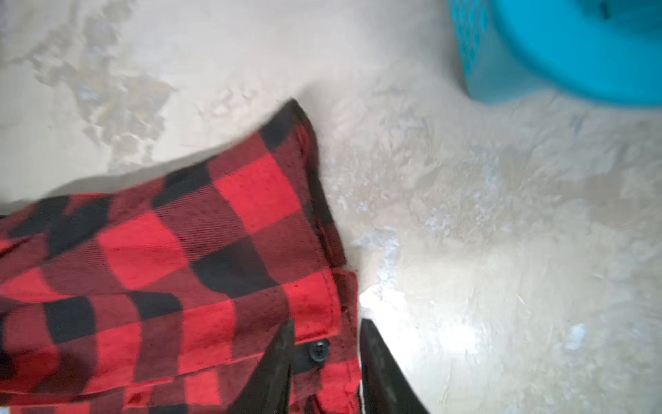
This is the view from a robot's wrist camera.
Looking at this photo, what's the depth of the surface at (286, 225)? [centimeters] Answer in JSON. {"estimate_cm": 15.5}
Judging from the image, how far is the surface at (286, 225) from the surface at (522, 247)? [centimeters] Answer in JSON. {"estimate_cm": 14.9}
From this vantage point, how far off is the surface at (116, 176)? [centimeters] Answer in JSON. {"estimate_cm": 20.4}
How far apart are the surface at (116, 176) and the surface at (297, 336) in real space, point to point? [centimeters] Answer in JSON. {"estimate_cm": 20.3}
